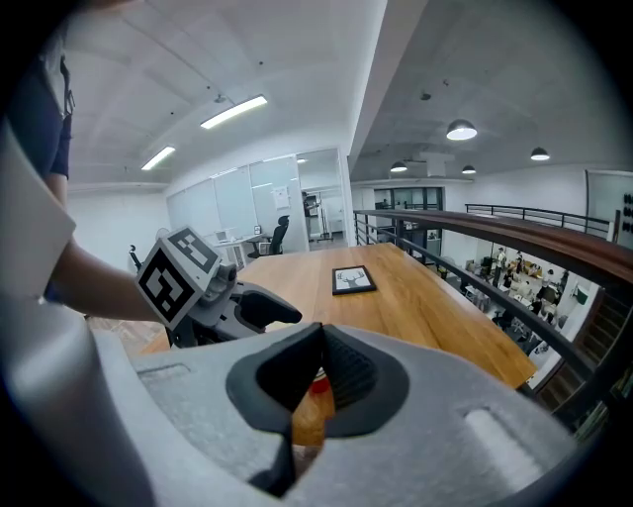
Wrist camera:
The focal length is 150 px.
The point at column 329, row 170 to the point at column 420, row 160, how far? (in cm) 317 cm
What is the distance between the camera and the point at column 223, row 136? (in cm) 264 cm
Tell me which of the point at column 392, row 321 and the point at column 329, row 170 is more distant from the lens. The point at column 329, row 170
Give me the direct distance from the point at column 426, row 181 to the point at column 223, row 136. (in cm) 643 cm
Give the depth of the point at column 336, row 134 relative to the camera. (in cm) 260 cm
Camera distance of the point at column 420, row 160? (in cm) 400 cm
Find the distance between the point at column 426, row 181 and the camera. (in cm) 451 cm
